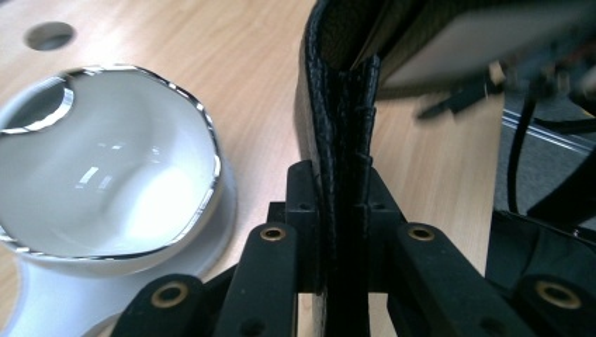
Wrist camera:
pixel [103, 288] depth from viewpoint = 218 mm
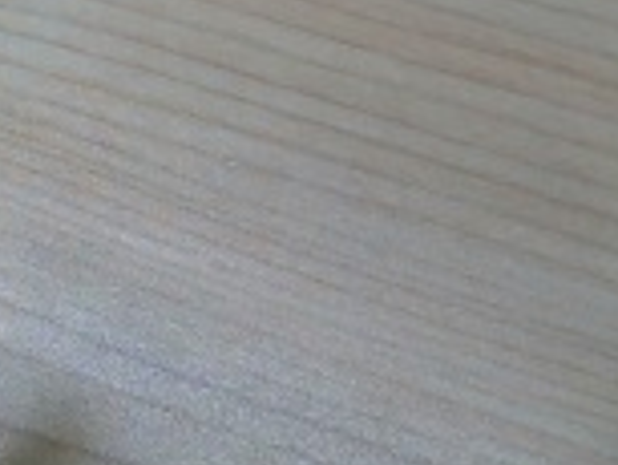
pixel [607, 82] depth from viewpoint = 122 mm
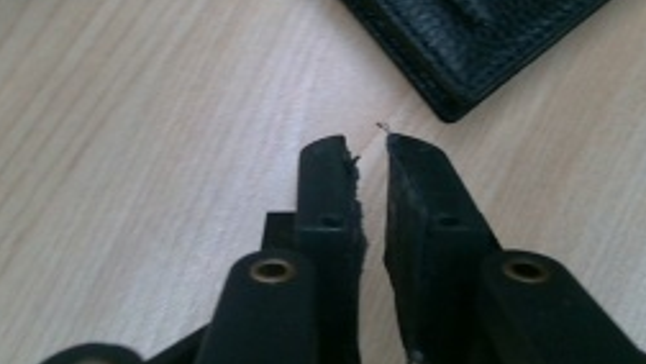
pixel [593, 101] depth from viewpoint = 143 mm
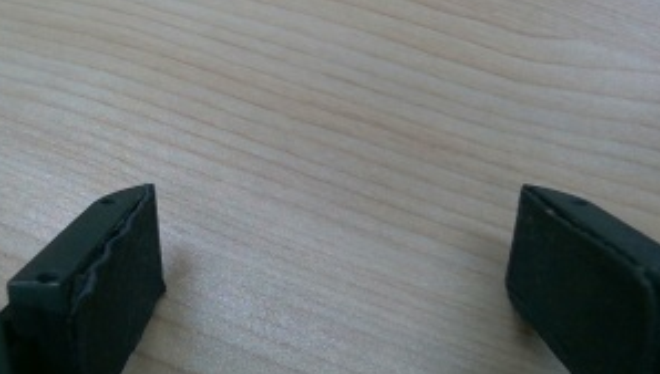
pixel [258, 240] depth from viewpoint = 107 mm
